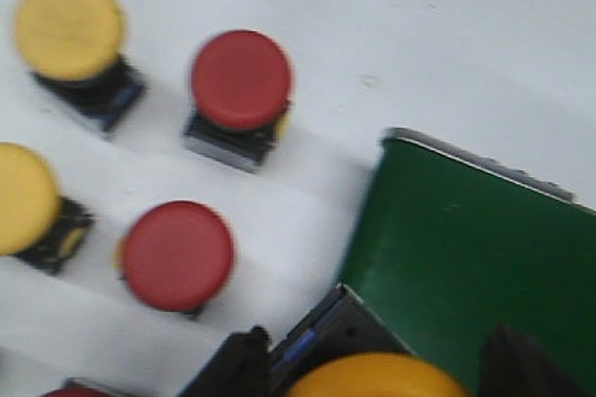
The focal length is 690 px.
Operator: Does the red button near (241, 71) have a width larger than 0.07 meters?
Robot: No
